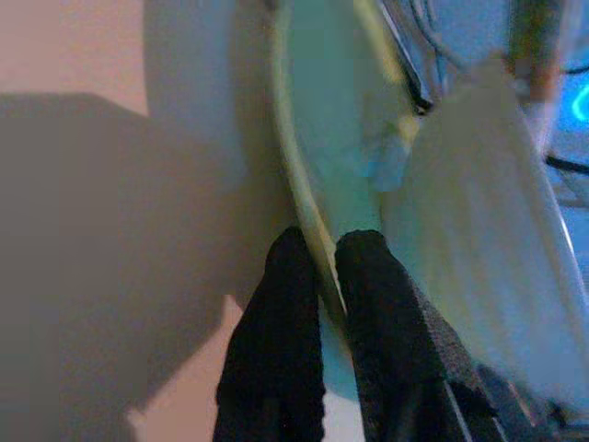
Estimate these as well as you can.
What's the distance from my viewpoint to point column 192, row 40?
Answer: about 110mm
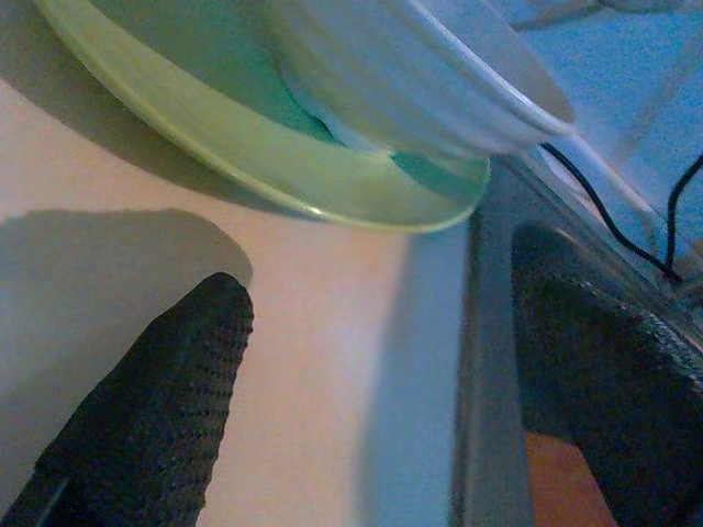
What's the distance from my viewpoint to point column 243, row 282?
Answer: about 117mm
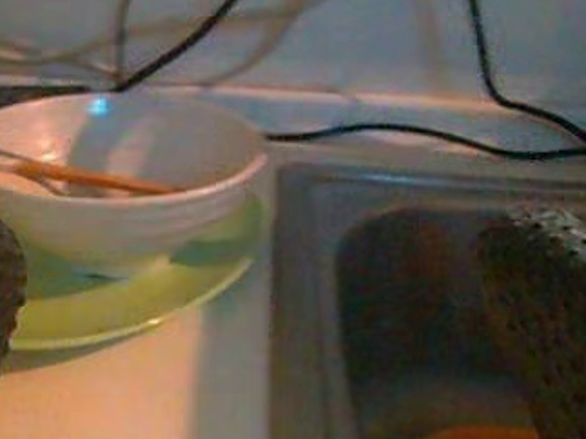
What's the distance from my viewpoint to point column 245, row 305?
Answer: about 370mm
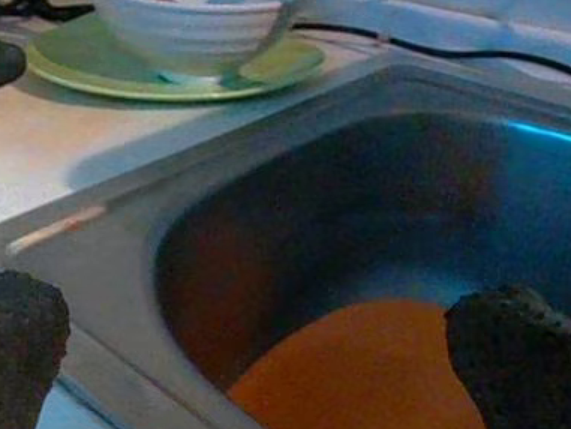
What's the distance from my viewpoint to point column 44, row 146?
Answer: about 332mm
